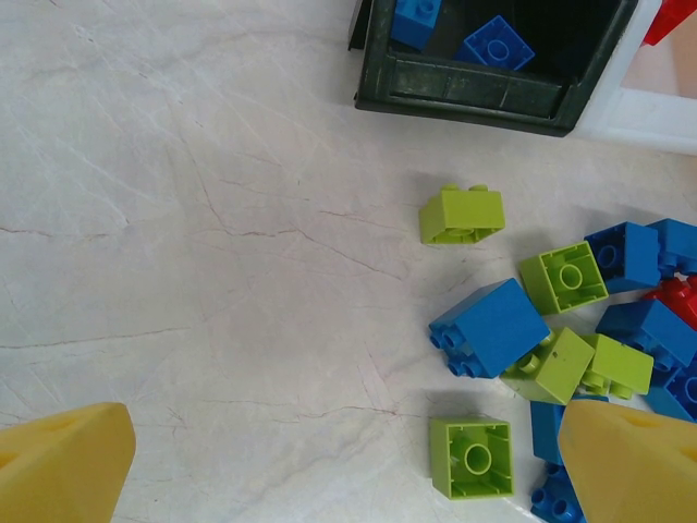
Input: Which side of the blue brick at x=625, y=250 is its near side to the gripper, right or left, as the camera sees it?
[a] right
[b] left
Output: b
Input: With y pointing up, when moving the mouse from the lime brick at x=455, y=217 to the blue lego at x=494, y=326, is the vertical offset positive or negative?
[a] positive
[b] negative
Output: b
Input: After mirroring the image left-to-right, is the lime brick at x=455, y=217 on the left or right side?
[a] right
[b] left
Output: b
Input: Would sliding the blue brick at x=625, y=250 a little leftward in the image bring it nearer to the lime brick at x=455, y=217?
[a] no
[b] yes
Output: b
